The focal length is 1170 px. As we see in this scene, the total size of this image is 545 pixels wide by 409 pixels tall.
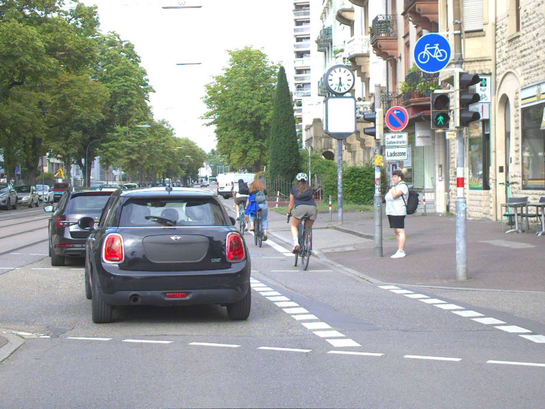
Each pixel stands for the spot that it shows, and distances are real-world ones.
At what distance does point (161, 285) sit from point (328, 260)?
40.0ft

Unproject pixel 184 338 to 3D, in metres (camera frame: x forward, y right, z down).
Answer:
(11.38, -0.86, 1.30)

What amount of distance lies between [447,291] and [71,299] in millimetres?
5138

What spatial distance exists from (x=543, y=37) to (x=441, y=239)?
6.56m

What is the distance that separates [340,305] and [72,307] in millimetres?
3233

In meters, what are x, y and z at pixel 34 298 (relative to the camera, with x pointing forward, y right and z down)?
(15.01, -3.07, 1.21)

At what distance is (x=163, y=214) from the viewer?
38.5 feet

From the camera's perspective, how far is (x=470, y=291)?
16154 mm

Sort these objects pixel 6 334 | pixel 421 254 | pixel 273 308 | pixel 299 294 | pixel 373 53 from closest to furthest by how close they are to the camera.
pixel 6 334
pixel 273 308
pixel 299 294
pixel 421 254
pixel 373 53

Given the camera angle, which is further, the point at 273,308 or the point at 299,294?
the point at 299,294

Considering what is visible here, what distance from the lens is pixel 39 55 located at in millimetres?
59366

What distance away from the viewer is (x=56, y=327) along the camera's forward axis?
12127mm

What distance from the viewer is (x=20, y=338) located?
36.5 ft

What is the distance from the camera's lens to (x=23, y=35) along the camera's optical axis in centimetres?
6015

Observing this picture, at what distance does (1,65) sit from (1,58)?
0.85 meters

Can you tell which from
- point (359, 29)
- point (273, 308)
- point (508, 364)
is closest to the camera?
point (508, 364)

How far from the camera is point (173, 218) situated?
12.1 m

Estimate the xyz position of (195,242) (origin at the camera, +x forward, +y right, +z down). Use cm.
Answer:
(1175, -78, 38)

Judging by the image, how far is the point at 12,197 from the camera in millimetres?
68621

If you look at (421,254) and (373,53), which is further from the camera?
(373,53)

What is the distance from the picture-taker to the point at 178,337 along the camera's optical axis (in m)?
11.4

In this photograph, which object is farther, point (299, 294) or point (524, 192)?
point (524, 192)

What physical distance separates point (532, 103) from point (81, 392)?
24.3 metres
